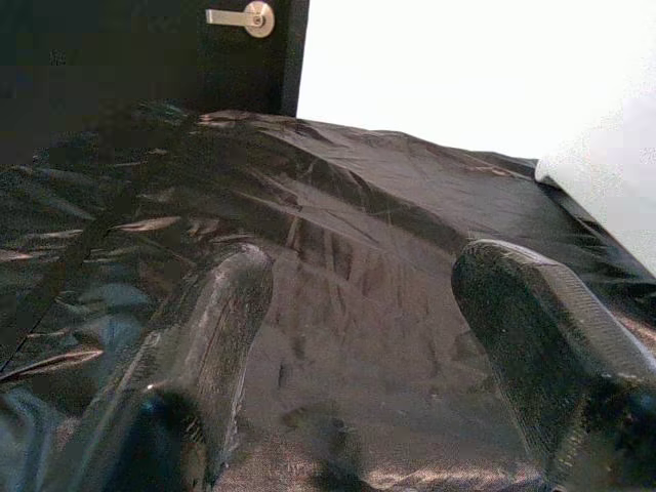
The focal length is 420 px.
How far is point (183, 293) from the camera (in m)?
0.073
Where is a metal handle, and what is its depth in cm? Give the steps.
Pixel: (256, 19)
Endpoints: (206, 19), (274, 19)
Size in pixels = 274 - 206 = 68 px
Actual size ≈ 11.8 cm
Depth = focal length · actual size / size in pixels = 420 · 11.8 / 68 = 72.9 cm
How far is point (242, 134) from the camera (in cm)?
54.3
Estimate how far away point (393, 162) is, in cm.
56.4
